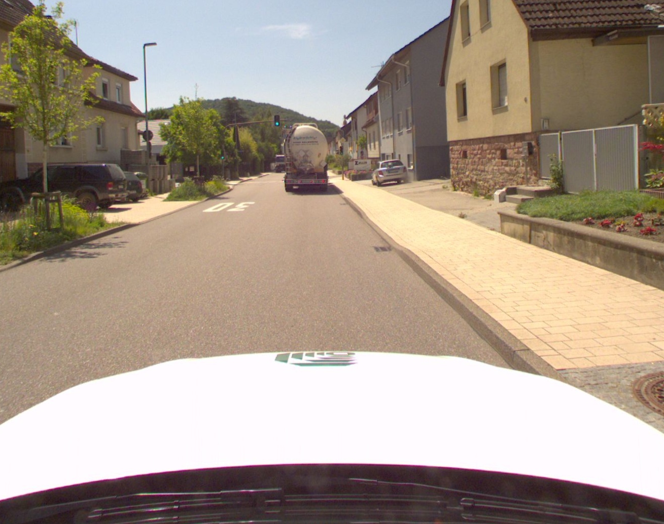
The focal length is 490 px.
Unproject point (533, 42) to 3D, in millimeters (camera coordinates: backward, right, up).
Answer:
(-12369, 5309, 5676)

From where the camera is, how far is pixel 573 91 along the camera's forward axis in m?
12.7

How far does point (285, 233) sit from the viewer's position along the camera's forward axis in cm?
1145

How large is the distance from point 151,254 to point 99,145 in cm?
2200

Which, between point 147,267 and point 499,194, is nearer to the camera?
point 147,267

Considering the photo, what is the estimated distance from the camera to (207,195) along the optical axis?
23.9 m

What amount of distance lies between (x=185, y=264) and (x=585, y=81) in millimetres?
11205

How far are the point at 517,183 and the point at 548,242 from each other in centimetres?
754

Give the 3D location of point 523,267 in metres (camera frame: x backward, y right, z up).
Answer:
(-6.48, 2.40, -0.04)

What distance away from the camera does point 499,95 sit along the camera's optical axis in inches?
602

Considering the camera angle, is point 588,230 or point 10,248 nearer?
point 588,230

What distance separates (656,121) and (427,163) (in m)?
19.0

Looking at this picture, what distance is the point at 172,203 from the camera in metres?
21.2

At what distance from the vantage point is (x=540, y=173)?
13.0 meters

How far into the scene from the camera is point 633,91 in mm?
12745

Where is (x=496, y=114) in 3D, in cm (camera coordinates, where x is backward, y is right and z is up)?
(-1508, 515, 457)

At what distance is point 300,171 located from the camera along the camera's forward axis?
2684 cm

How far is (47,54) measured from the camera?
9.75m

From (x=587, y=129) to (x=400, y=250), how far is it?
768cm

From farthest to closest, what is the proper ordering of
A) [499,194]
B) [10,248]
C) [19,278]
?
[499,194] → [10,248] → [19,278]

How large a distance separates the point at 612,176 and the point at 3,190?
63.3 ft

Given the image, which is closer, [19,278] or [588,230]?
[588,230]

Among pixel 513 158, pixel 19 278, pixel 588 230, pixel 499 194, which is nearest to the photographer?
pixel 588 230
